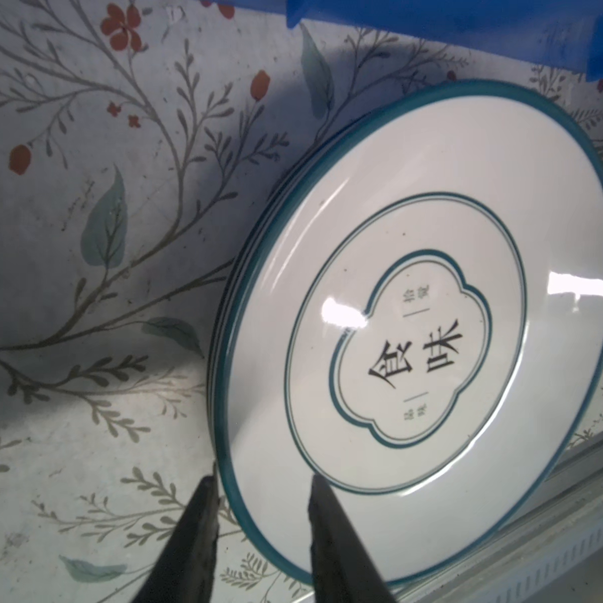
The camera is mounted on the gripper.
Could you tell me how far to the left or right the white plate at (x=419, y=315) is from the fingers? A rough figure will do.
Right by 7 centimetres

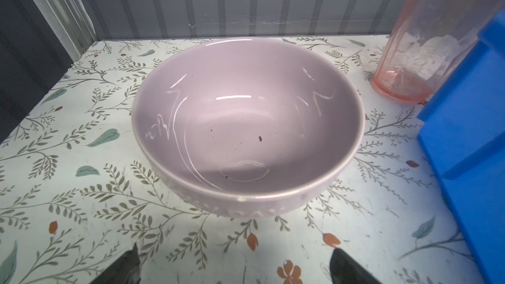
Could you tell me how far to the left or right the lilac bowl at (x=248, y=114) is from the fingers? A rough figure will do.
Right by 2 centimetres

